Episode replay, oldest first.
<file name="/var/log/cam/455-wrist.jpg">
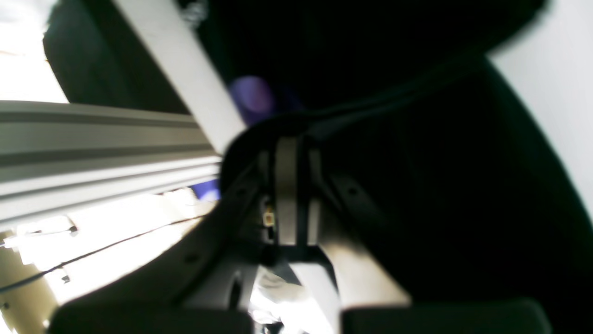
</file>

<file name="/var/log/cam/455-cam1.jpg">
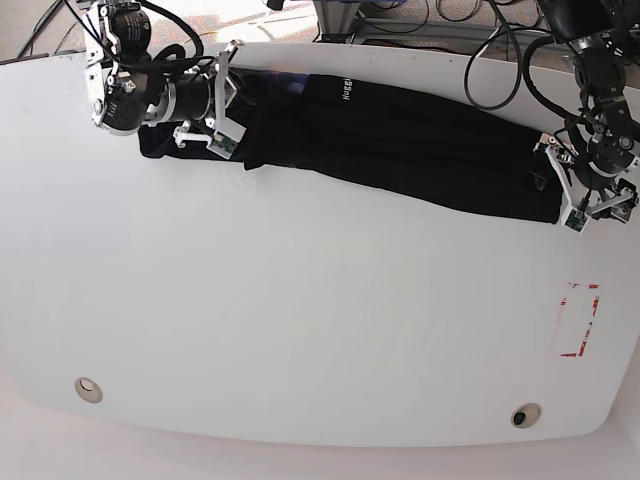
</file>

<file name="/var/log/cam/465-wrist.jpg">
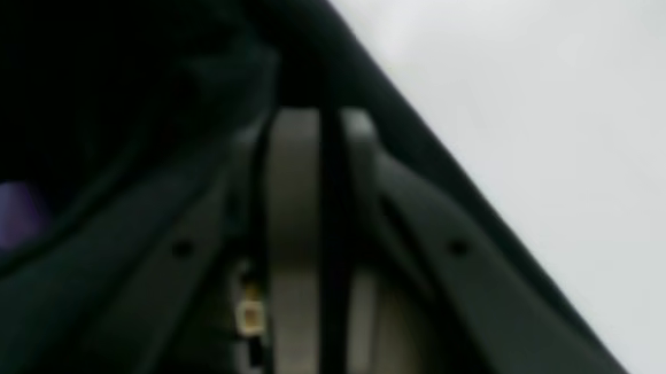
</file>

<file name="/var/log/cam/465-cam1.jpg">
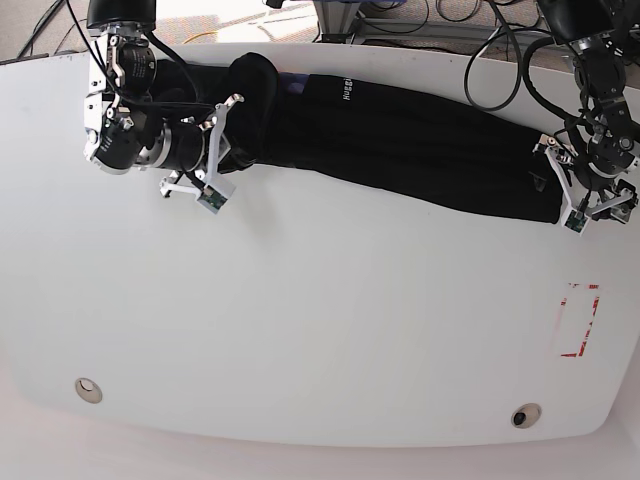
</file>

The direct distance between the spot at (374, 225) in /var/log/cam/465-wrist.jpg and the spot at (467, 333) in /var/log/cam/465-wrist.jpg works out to 26 mm.
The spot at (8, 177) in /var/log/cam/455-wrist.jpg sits 129 mm from the camera.
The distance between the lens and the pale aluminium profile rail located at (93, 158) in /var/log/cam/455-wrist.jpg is 170 mm.
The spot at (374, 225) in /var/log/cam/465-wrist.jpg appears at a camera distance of 91 mm.
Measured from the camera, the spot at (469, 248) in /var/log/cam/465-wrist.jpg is 85 mm away.
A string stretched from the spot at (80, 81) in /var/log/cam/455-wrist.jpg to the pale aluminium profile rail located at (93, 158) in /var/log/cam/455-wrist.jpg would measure 656 mm.
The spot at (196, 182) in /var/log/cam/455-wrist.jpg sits 294 mm from the camera.
